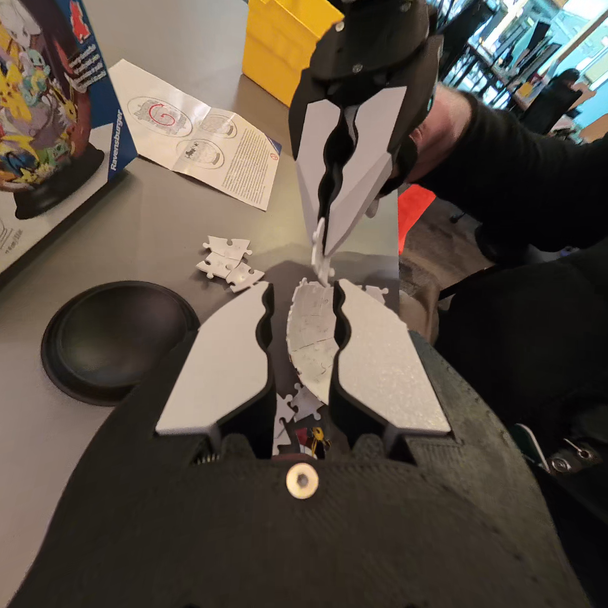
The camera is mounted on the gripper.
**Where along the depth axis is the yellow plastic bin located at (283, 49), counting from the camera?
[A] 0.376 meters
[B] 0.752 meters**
[A] 0.376 meters

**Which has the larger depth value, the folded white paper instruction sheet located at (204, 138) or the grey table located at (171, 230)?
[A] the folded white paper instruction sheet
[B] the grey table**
[A] the folded white paper instruction sheet

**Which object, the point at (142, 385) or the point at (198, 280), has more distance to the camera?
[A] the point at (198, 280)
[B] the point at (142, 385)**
[A] the point at (198, 280)

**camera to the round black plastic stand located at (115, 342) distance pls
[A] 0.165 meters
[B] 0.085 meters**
[A] 0.165 meters

